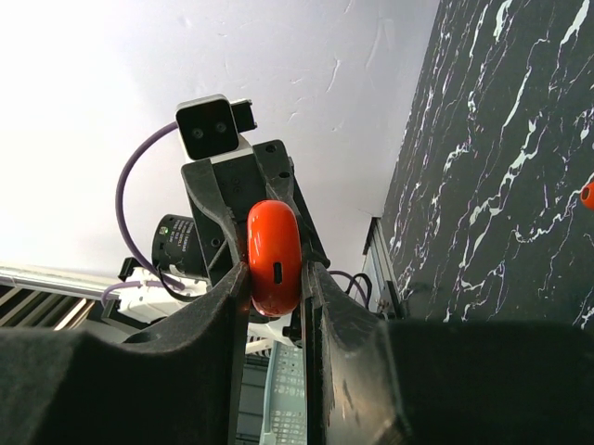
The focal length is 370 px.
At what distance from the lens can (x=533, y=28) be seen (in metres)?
0.29

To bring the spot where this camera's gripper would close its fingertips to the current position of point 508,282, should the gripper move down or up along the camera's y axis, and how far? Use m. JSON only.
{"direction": "down", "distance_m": 0.025}

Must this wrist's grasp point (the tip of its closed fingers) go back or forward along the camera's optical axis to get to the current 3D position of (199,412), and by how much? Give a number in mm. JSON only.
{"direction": "back", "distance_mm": 85}

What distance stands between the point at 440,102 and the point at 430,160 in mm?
79

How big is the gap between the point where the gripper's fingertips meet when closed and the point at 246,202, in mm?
114

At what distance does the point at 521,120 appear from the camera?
11.29 inches

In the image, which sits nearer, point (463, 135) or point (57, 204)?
point (463, 135)

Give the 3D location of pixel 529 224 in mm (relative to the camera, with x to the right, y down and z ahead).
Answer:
(165, -1, 257)

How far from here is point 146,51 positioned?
2.151ft

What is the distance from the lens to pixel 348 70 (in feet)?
2.11

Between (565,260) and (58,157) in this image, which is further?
(58,157)

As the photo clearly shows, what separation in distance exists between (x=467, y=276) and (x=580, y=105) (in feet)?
0.55

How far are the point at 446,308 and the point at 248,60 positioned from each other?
530 millimetres

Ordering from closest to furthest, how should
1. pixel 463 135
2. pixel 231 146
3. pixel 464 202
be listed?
pixel 231 146
pixel 464 202
pixel 463 135

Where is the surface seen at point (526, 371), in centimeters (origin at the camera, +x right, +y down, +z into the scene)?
(2.0, 1.3, 3.2)

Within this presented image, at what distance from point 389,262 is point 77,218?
0.70 m

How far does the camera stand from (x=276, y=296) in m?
0.14

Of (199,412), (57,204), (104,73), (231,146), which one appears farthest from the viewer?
(57,204)

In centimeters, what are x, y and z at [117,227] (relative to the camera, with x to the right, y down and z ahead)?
(-41.3, 0.4, 83.2)

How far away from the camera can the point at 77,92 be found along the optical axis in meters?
0.70

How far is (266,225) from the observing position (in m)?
0.14

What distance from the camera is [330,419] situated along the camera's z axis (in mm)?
69

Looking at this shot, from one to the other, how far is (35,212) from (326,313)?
3.166 feet

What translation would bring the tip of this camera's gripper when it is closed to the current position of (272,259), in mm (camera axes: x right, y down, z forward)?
(-1, -5, -15)

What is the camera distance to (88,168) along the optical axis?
771mm

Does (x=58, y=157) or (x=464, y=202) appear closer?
(x=464, y=202)

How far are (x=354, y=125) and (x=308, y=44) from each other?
16.4 cm
